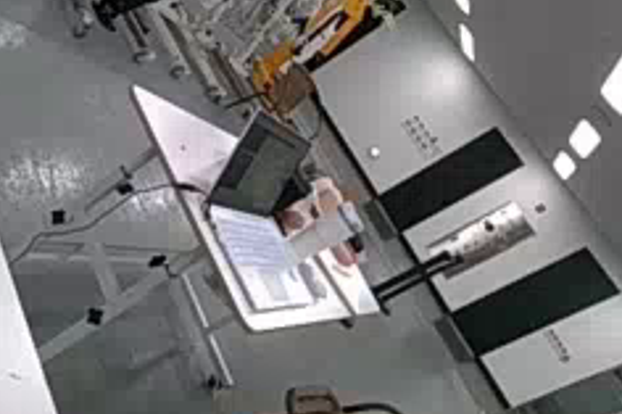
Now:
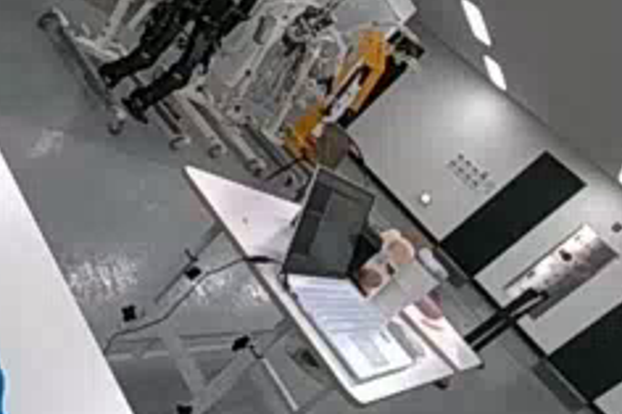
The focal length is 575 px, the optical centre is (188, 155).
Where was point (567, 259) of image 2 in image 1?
[490, 230]
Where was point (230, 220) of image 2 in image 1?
[167, 145]
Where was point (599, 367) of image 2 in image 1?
[492, 329]
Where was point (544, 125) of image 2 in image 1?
[500, 101]
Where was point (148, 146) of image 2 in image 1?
[111, 55]
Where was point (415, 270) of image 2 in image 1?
[334, 219]
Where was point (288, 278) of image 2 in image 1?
[211, 209]
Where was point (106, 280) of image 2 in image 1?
[45, 181]
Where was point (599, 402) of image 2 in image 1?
[484, 358]
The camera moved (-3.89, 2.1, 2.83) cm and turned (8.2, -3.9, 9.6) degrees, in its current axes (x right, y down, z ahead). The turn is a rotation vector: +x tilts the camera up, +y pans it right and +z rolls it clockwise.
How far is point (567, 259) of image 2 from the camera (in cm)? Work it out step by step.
In image 1: (490, 230)
Lens distortion: small
Without the rotation = (490, 230) rotated by (-8.2, 3.9, -9.6) degrees = (566, 261)
Parallax in y = 261 − 259 = 2 px, too small to triangulate
Depth by eye ≈ 780.6 cm
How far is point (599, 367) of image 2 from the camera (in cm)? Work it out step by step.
In image 1: (492, 329)
Lens distortion: small
Without the rotation = (492, 329) rotated by (-8.2, 3.9, -9.6) degrees = (596, 370)
Parallax in x = 596 − 599 = -3 px, too small to triangulate
Depth by eye ≈ 779.0 cm
